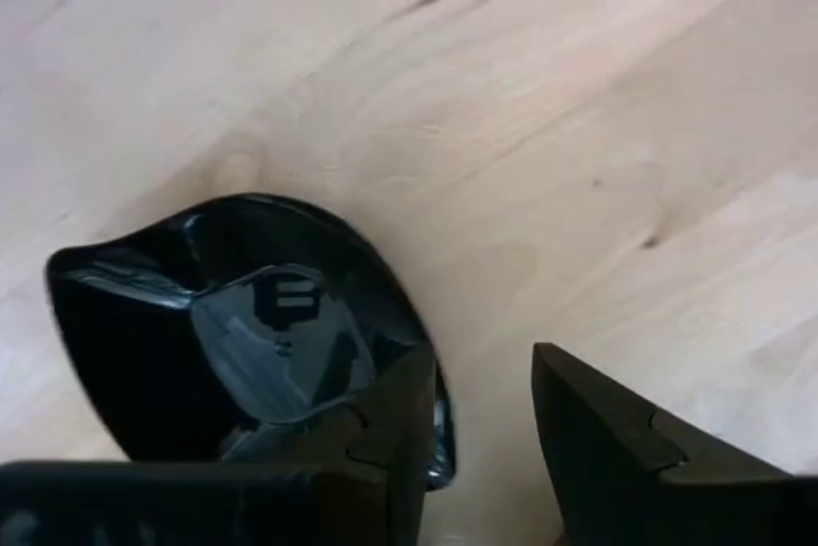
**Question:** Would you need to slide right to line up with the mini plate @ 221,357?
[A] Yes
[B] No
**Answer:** [B]

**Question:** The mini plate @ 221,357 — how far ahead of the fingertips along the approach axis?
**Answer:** 1.8 cm

